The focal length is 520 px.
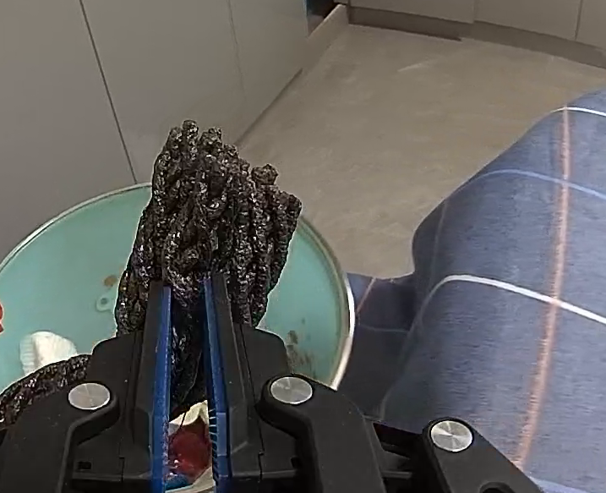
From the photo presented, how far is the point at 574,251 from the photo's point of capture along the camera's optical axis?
0.878 feet

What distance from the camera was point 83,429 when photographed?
67mm

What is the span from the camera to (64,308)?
0.356 m

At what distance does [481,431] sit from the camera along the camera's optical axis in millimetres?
204

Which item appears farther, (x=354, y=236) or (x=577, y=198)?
(x=354, y=236)

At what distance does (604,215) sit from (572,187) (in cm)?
2.9

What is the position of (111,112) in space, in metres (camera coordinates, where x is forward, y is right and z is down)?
(0.797, -0.311, -0.218)

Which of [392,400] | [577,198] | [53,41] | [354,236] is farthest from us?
[354,236]

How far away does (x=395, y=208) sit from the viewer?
3.883 feet

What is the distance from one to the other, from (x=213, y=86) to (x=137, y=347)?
1052 millimetres

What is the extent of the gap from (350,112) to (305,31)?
277mm

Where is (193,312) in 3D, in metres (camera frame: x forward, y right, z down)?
(0.117, -0.025, 0.015)

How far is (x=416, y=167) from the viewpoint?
4.190 ft

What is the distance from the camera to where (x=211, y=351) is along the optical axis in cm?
9.0

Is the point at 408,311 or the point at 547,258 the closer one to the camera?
the point at 547,258

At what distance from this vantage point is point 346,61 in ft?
5.358

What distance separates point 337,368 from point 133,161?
75.3cm

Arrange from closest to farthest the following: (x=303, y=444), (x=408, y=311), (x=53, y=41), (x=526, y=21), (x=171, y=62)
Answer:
1. (x=303, y=444)
2. (x=408, y=311)
3. (x=53, y=41)
4. (x=171, y=62)
5. (x=526, y=21)

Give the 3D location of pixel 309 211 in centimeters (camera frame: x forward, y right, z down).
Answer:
(118.3, 1.5, -7.7)

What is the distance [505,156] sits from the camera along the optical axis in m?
0.332

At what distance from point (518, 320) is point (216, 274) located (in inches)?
7.03

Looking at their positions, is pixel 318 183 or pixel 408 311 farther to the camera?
pixel 318 183
